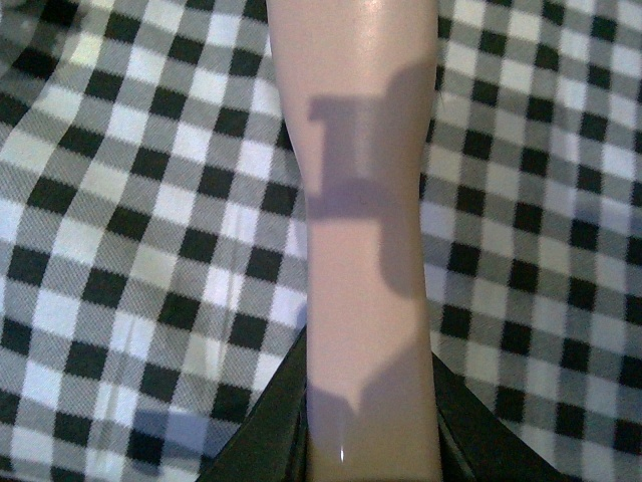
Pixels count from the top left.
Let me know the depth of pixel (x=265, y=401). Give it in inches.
2.8
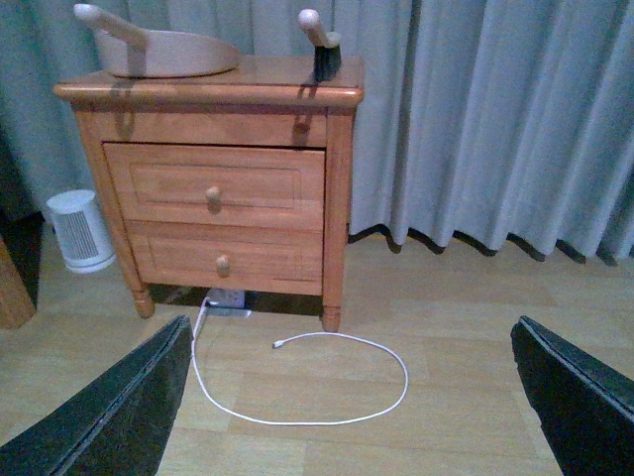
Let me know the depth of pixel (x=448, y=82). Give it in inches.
34.9
